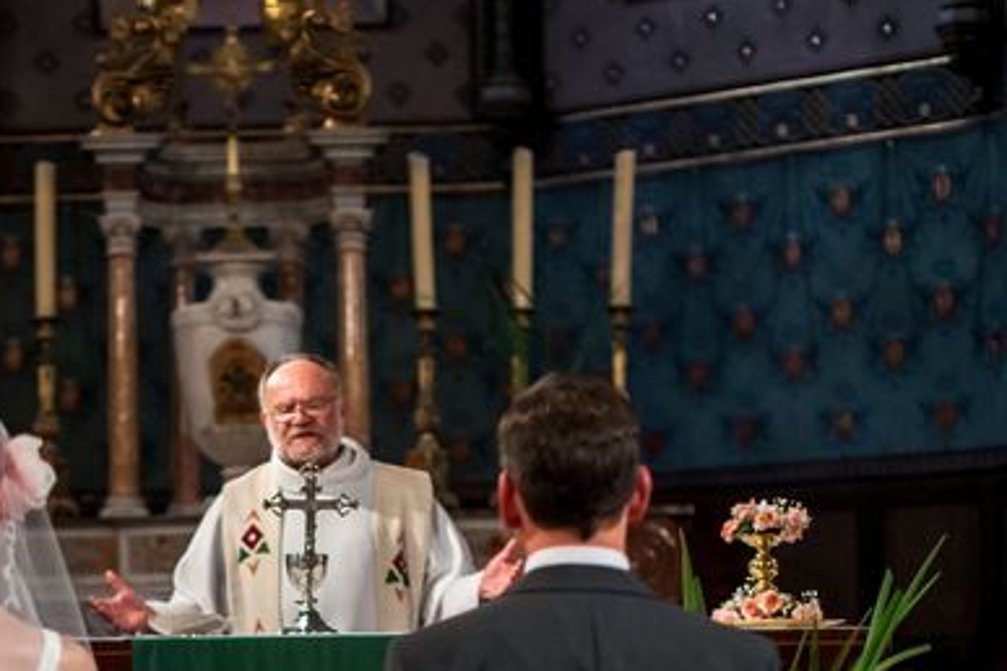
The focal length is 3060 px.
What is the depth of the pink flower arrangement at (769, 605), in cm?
738.3
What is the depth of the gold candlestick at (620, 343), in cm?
1179.7
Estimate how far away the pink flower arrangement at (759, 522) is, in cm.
758.2
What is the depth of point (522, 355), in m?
12.03
